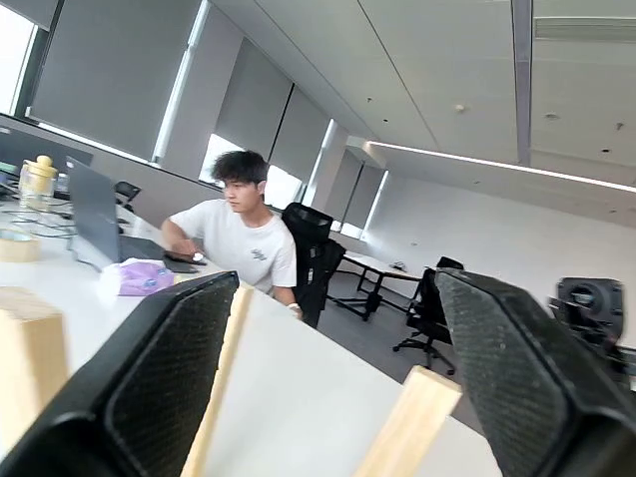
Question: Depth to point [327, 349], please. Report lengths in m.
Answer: I'd estimate 0.757 metres.

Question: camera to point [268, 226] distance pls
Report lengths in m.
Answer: It's 1.240 metres away.

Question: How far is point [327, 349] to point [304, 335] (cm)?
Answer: Close to 7.7 centimetres.

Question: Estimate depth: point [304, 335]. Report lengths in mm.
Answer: I'd estimate 793 millimetres.

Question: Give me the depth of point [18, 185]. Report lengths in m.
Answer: Around 1.056 metres.

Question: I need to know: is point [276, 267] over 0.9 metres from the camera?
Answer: Yes

